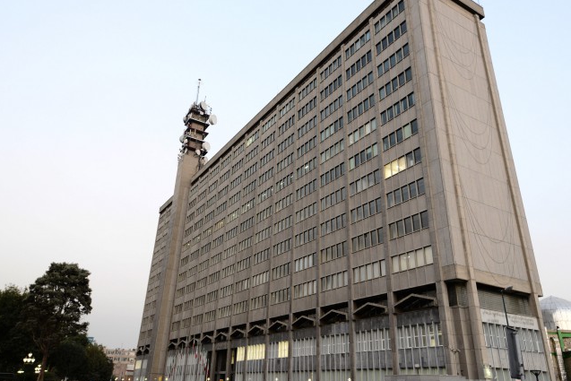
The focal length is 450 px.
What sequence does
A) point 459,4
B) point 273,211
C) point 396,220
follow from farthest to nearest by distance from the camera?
point 273,211 → point 459,4 → point 396,220

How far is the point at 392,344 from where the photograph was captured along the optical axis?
48648mm

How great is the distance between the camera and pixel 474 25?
6340 centimetres

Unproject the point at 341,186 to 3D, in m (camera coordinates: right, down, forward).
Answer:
(7.73, -0.50, 62.83)

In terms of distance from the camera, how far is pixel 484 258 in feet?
155

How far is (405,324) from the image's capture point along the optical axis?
48.2 metres

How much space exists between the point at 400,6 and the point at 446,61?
10070 mm

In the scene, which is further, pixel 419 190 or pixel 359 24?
pixel 359 24

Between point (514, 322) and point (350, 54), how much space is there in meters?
41.9

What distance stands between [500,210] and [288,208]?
110ft

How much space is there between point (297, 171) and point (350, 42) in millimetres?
21959

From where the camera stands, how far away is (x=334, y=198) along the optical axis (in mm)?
63755

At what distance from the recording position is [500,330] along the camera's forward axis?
4539 centimetres

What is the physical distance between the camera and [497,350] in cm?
4391

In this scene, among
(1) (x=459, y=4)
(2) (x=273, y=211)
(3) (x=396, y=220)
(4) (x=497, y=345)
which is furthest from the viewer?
(2) (x=273, y=211)

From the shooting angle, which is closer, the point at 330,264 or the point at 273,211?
the point at 330,264

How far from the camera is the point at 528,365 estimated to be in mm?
45883

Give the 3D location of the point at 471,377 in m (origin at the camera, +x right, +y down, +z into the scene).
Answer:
(16.95, 17.01, 41.45)

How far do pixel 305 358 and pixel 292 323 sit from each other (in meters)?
5.33

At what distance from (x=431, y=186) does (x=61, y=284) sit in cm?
4957

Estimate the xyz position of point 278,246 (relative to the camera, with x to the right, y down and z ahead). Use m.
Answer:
(-1.15, 9.16, 75.18)

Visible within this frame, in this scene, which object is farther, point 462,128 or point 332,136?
point 332,136

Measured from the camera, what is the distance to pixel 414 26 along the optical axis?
55.8 meters
